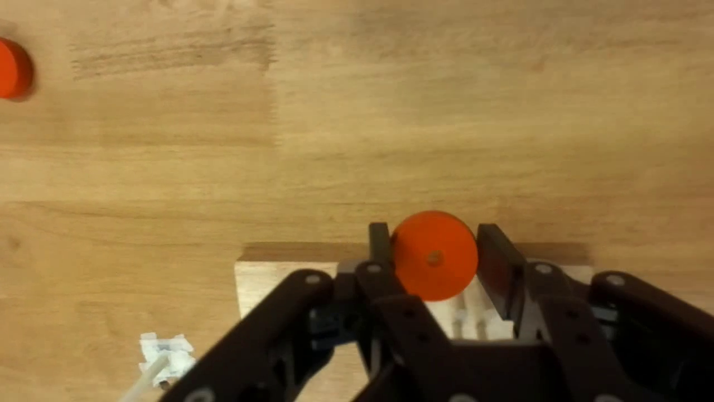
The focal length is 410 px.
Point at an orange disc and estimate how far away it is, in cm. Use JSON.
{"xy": [10, 69], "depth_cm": 25.5}
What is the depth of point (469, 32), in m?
0.221
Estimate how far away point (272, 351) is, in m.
0.090
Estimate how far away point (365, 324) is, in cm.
11.9
